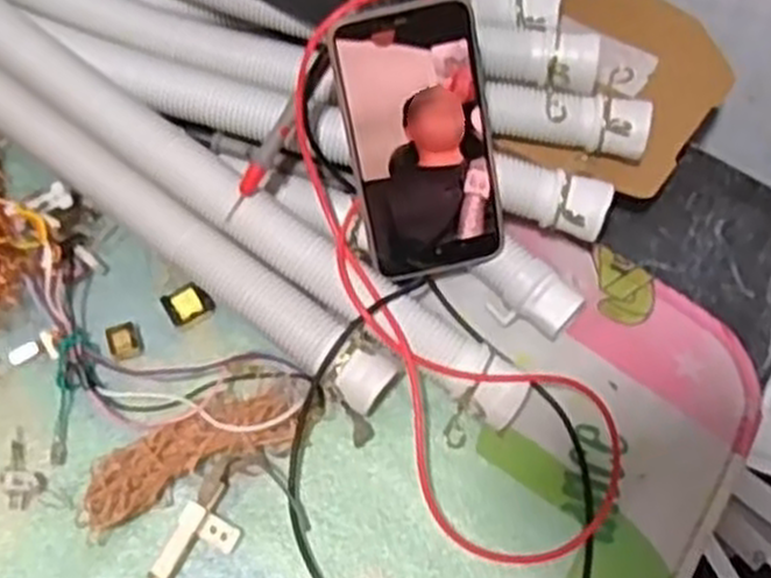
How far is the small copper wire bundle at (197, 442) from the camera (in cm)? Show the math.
Endpoints: (84, 498), (291, 402)
Actual size ≈ 11.8 cm
Size in pixels = √((291 − 84)² + (498 − 402)²) = 228 px
Focal length ≈ 920 px
Depth = focal length × actual size ÷ size in pixels = 920 × 11.8 ÷ 228 = 47.6 cm
